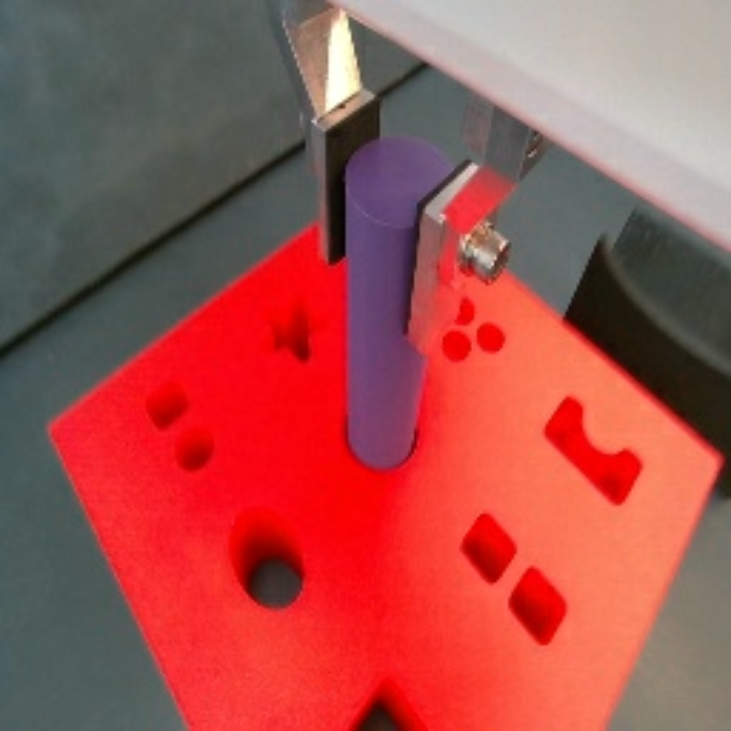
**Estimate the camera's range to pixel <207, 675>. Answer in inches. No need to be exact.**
Somewhere near 6in.

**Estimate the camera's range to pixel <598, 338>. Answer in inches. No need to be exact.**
Somewhere near 11in.

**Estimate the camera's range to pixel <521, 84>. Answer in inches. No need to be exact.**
Somewhere near 3in.

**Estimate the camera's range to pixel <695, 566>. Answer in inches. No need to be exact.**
Somewhere near 9in.

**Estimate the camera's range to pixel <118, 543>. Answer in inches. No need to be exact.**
Somewhere near 7in.

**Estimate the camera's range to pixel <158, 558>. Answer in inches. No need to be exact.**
Somewhere near 7in.

